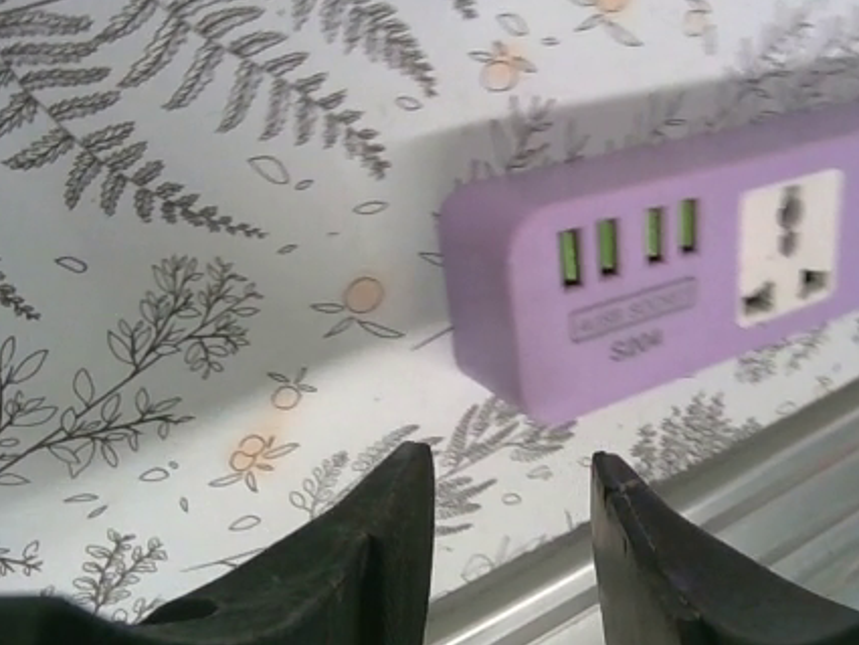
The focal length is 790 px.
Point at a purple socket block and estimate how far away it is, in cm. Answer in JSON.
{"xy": [554, 346], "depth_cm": 16.6}
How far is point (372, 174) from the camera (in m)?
0.17
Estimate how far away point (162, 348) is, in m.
0.16
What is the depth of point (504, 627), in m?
0.23
